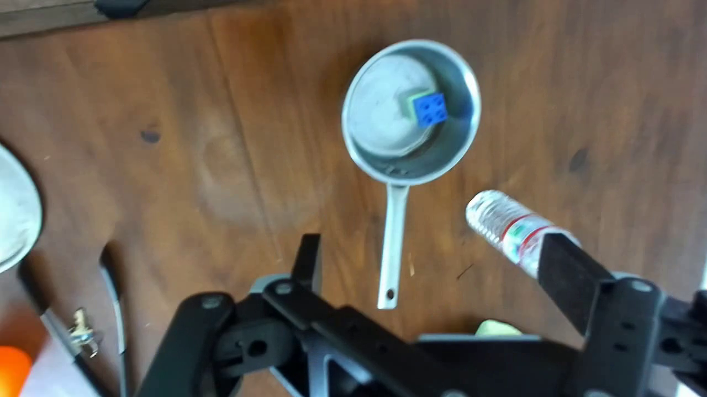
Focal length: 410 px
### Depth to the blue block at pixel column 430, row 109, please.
approx. 48.6 cm

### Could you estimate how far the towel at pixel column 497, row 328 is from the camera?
approx. 67.4 cm

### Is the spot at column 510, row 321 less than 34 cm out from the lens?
no

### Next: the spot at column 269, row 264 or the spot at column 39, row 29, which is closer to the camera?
the spot at column 39, row 29

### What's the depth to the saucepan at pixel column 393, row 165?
approx. 50.3 cm

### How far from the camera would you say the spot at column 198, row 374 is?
approx. 8.3 cm

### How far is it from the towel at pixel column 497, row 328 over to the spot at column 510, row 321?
approx. 3.3 cm

